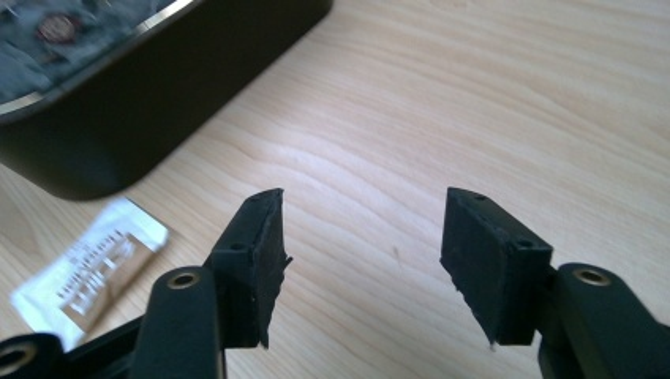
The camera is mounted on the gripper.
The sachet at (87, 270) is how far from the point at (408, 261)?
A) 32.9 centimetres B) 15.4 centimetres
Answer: B)
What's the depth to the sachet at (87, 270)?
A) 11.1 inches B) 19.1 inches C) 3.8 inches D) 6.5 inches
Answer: D)
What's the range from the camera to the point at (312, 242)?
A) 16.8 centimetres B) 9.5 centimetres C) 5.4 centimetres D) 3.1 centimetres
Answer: A)
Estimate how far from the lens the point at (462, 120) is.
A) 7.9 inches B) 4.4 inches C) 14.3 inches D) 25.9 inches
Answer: A)
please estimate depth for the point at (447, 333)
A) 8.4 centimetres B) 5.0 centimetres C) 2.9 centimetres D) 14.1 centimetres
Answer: D)
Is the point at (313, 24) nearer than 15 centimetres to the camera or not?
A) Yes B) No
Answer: B)
